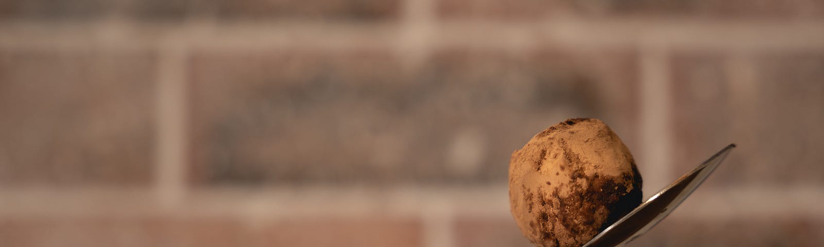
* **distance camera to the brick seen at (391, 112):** 14.3 inches.
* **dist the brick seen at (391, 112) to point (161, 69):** 4.3 inches.
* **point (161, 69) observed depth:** 14.3 inches.
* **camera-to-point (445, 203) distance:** 14.2 inches.
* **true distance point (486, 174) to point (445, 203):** 0.9 inches.
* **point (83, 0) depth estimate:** 14.3 inches.
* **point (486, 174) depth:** 14.1 inches.
